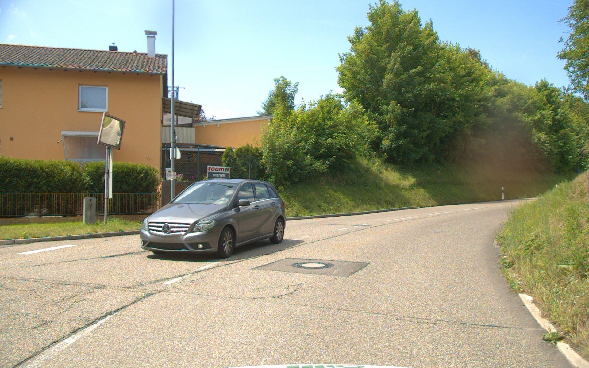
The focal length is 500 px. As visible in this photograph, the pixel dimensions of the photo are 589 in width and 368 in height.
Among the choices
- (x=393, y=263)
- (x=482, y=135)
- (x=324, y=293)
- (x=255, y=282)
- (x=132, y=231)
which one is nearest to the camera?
(x=324, y=293)

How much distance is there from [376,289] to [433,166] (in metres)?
35.4

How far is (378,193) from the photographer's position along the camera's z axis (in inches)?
1197

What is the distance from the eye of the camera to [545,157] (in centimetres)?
5911

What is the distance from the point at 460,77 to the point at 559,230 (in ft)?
115

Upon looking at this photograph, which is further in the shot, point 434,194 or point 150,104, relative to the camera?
point 434,194

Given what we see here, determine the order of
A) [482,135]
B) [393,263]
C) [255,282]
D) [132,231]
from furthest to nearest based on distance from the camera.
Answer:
[482,135], [132,231], [393,263], [255,282]

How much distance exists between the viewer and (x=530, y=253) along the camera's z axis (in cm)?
758

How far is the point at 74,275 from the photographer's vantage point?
772 centimetres

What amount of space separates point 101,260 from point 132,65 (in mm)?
18464

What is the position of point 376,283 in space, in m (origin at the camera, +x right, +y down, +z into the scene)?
(1.16, 1.46, 7.42)

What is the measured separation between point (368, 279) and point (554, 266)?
104 inches

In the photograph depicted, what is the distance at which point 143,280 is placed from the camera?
292 inches

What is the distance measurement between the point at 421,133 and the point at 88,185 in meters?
25.5

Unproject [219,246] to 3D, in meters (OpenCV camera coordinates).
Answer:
(-1.60, 1.25, 9.91)

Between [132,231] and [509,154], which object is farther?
[509,154]

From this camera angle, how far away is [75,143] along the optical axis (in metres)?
24.1

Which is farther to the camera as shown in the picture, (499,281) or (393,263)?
(393,263)

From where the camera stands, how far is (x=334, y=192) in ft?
87.3

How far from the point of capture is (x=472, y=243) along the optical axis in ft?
39.1

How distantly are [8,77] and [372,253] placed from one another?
2090 cm

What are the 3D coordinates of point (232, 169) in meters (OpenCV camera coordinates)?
(-2.92, -0.49, 21.80)

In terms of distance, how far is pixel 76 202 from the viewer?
17.0m
